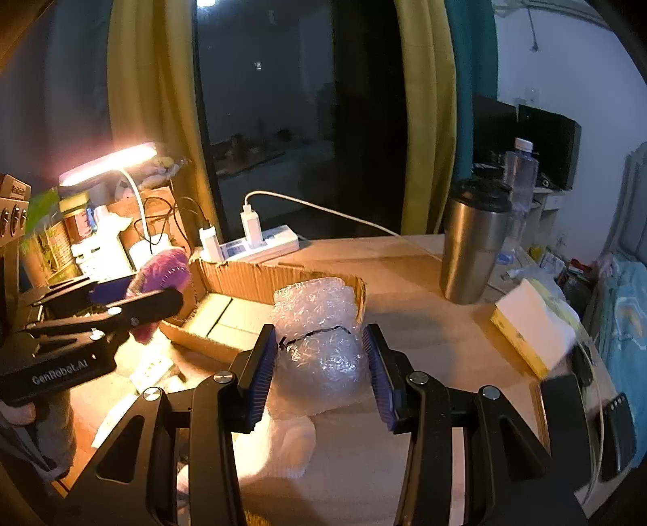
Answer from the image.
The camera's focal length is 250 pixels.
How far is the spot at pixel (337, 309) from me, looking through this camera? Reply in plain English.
113 millimetres or so.

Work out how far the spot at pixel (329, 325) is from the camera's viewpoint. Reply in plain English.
Maybe 108 millimetres.

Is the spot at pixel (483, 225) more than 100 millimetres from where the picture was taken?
Yes.

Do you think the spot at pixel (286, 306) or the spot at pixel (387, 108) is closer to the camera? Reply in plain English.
That's the spot at pixel (286, 306).

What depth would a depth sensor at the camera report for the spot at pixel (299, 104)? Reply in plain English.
I'd estimate 731 millimetres.

